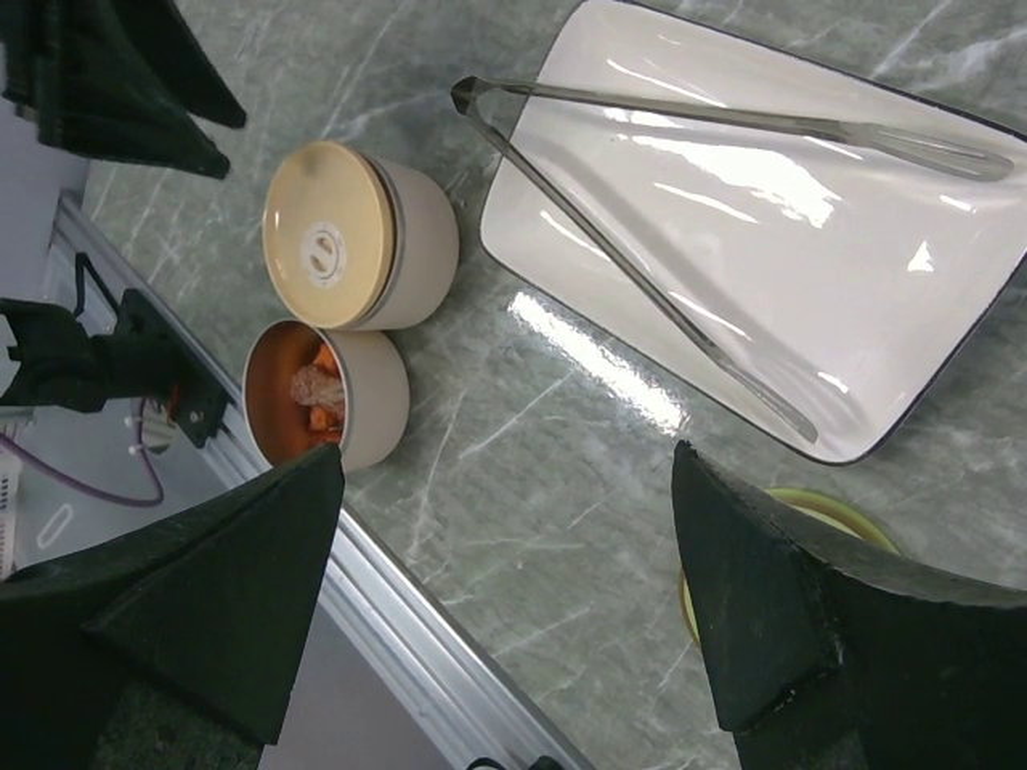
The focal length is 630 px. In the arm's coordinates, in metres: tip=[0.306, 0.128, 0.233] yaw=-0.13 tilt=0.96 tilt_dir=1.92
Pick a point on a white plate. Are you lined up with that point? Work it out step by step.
White plate: pixel (840, 268)
Spot straight below the gripper: (731, 401)
Error right in the image ≈ 0.044 m
Error up in the image ≈ 0.064 m
Image right, in the arm's axes = (cos(yaw), sin(yaw)) = (cos(-0.13), sin(-0.13)) = (0.992, -0.130)
Image up, in the arm's axes = (-sin(yaw), cos(yaw)) = (0.130, 0.992)
Move = error right × image right + error up × image up = 0.044 × (0.992, -0.130) + 0.064 × (0.130, 0.992) = (0.052, 0.058) m
Goal = tip + move = (0.306, 0.128) + (0.052, 0.058) = (0.358, 0.186) m
Distance to move = √(0.052² + 0.058²) = 0.078 m
Lined up (within 0.02 m)? 0.078 ≥ 0.02, so no
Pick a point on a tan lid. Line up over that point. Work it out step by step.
Tan lid: pixel (329, 233)
Spot straight below the gripper: (731, 401)
Error right in the image ≈ -0.239 m
Error up in the image ≈ 0.097 m
Image right, in the arm's axes = (cos(yaw), sin(yaw)) = (cos(-0.13), sin(-0.13)) = (0.992, -0.130)
Image up, in the arm's axes = (-sin(yaw), cos(yaw)) = (0.130, 0.992)
Move = error right × image right + error up × image up = -0.239 × (0.992, -0.130) + 0.097 × (0.130, 0.992) = (-0.224, 0.127) m
Goal = tip + move = (0.306, 0.128) + (-0.224, 0.127) = (0.082, 0.255) m
Distance to move = √((-0.224)² + 0.127²) = 0.257 m
Lined up before the move (within 0.02 m)? 0.257 ≥ 0.02, so no
